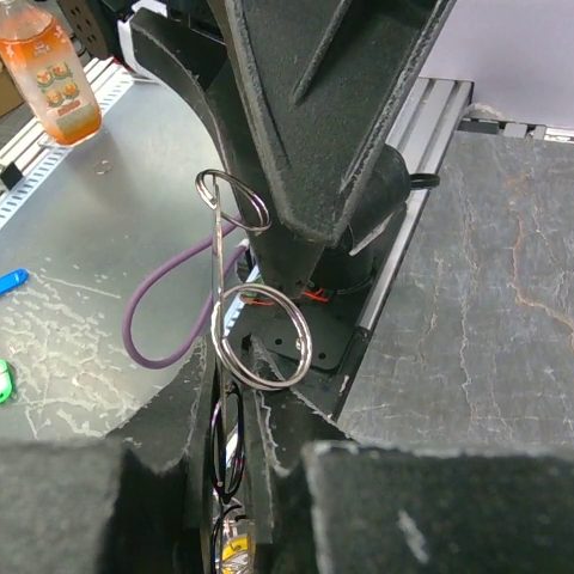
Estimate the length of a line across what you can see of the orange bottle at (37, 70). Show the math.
Physical size ≈ 7.9 cm
Opposite edges: (15, 82), (74, 52)
Size in pixels = √((74 − 15)² + (82 − 52)²) = 66 px
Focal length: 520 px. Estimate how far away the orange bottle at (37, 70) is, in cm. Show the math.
Depth = focal length × physical size ÷ size in pixels = 520 × 7.9 ÷ 66 = 62.2 cm
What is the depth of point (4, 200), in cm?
66.7
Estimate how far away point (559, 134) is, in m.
0.54
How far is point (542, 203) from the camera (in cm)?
47.8
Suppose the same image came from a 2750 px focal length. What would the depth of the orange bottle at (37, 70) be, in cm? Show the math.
Depth = focal length × physical size ÷ size in pixels = 2750 × 7.9 ÷ 66 = 329.2 cm
